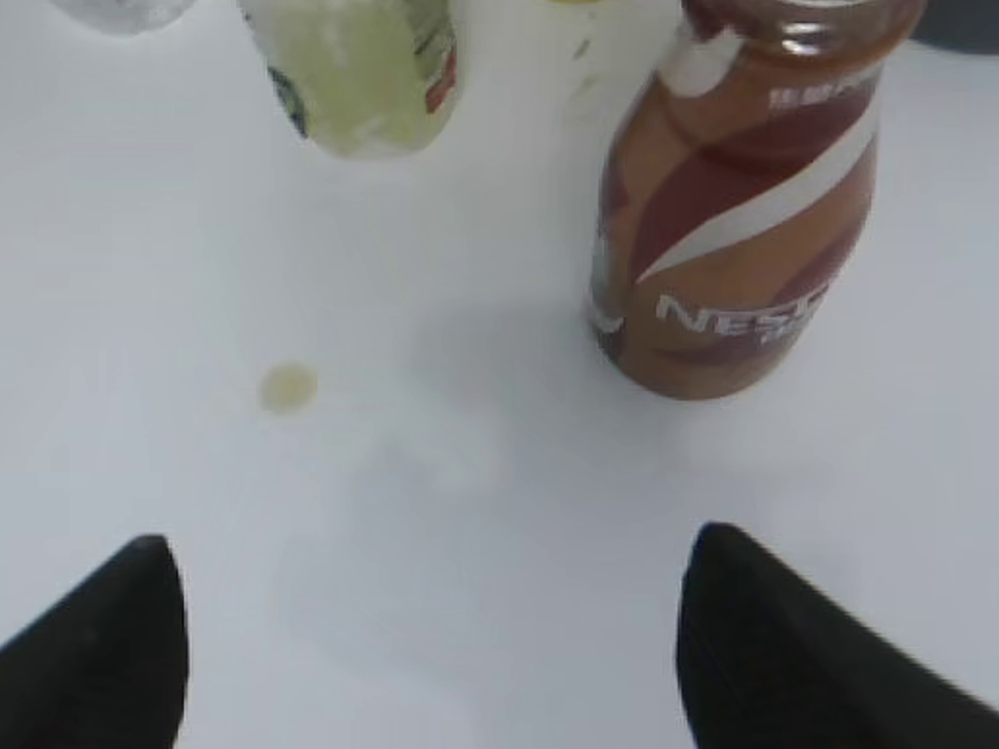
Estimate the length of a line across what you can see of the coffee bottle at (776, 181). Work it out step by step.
Physical size: about 5.1 cm
Endpoints: (615, 138), (869, 206)
Size in pixels = sqrt((869 - 615)^2 + (206 - 138)^2) = 263 px
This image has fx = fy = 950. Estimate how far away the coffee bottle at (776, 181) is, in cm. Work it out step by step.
Distance = focal length * physical size / size in pixels = 950 * 5.1 / 263 = 18.4 cm
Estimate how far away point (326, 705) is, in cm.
24.7
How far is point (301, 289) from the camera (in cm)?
28.2
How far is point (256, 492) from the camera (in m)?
0.27
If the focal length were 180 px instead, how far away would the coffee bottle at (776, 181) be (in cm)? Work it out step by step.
Distance = focal length * physical size / size in pixels = 180 * 5.1 / 263 = 3.5 cm
